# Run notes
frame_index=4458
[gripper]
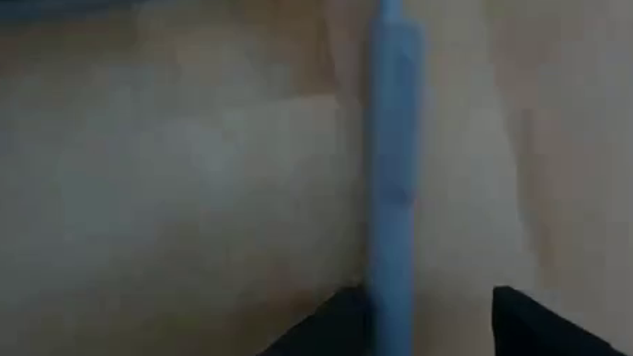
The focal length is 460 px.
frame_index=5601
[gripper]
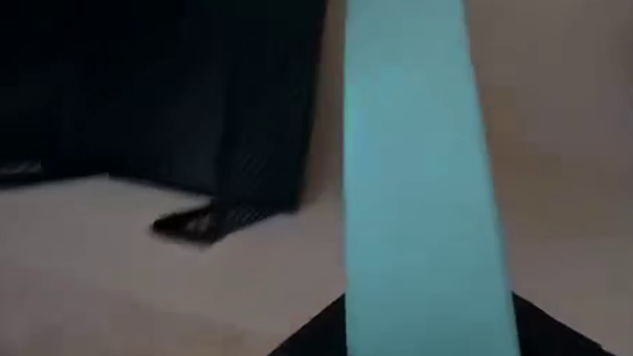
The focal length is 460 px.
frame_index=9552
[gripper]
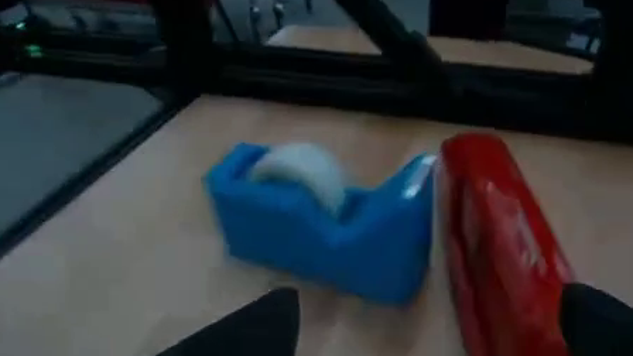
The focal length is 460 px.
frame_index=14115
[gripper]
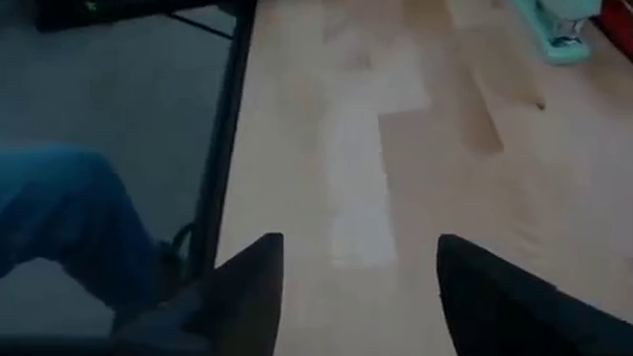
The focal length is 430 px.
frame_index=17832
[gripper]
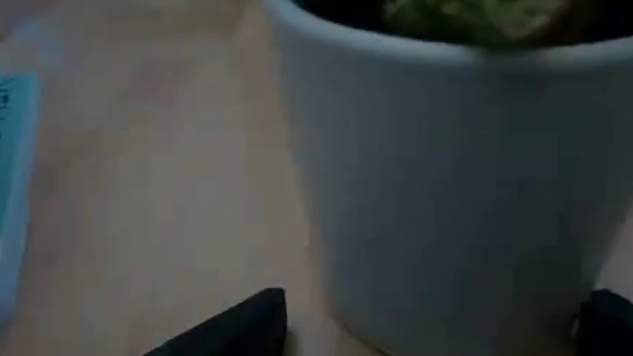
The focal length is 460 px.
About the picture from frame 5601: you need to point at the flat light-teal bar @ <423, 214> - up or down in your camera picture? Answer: up
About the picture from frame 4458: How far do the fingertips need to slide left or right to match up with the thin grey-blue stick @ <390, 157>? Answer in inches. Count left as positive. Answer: 0.3
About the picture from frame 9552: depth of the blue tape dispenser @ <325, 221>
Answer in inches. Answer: 8.9
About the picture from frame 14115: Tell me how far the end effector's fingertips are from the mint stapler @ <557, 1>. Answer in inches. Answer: 13.0
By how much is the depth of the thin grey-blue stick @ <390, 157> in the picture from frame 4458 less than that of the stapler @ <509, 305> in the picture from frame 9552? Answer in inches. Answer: 2.3
